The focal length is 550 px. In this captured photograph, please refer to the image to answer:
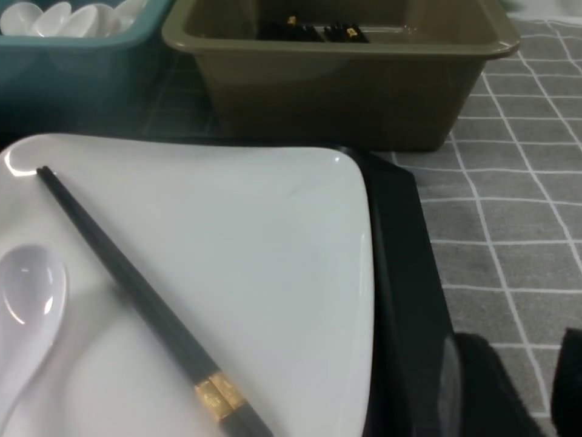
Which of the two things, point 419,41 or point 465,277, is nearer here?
point 465,277

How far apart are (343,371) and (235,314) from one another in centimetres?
6.5

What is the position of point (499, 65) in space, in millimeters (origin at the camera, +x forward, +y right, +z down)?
(513, 197, -144)

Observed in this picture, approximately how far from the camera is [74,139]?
382 millimetres

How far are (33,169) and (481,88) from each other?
361 millimetres

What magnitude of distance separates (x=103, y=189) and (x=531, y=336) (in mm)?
272

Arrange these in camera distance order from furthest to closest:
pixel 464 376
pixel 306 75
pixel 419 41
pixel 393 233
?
pixel 419 41 → pixel 306 75 → pixel 393 233 → pixel 464 376

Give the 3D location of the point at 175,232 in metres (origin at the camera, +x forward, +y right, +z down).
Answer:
(0.330, -0.068, 0.008)

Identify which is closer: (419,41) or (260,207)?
(260,207)

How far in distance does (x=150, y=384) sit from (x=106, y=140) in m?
0.194

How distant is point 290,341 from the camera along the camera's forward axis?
0.869 ft

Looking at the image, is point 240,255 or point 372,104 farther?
point 372,104

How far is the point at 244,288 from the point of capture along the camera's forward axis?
0.962ft

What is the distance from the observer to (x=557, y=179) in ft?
1.219

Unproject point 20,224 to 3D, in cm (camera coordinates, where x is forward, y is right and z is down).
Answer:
(34.3, -16.3, 0.4)

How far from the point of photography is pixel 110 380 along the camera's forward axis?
0.253 meters

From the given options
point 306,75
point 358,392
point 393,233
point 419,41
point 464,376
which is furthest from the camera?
point 419,41

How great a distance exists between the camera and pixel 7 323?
273mm

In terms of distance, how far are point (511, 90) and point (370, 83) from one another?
0.592 feet

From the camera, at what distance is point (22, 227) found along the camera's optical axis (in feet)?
1.113

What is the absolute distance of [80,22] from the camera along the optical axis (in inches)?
19.03

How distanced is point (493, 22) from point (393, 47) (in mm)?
73

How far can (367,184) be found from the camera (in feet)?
1.098
